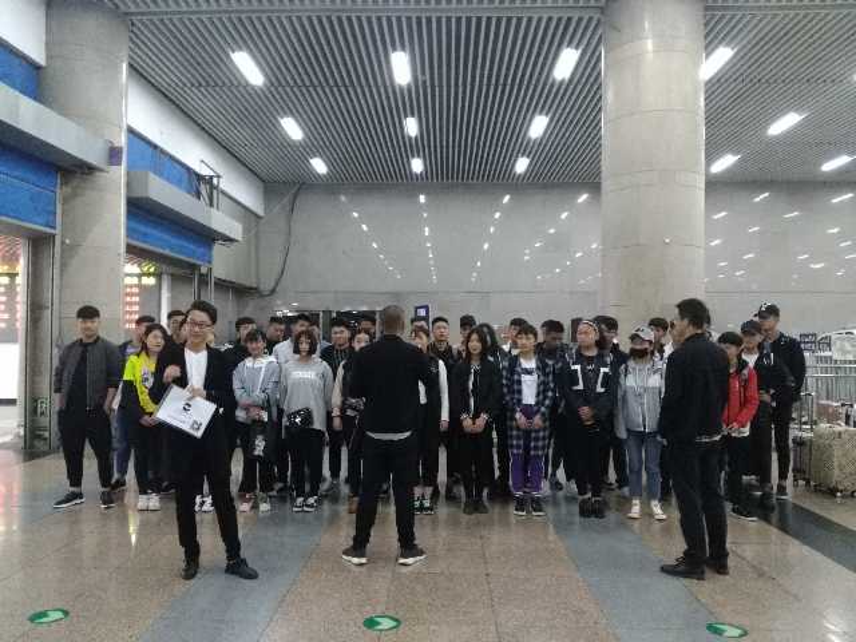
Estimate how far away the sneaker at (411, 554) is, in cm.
468.7
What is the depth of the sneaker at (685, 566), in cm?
442.8
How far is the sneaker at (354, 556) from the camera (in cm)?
472.2
